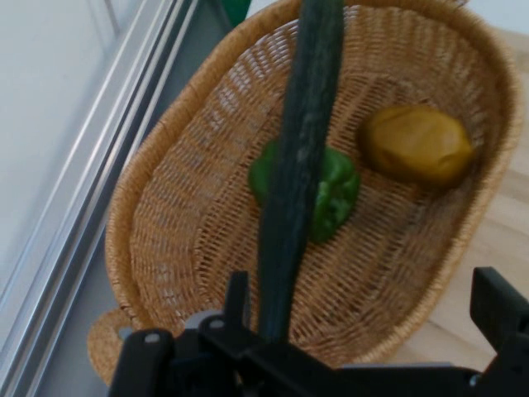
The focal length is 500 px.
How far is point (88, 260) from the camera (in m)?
0.54
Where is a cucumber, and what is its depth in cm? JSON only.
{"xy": [291, 217], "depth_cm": 32.2}
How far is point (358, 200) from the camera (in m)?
0.41
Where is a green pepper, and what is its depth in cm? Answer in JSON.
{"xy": [339, 186], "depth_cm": 37.3}
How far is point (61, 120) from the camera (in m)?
0.61
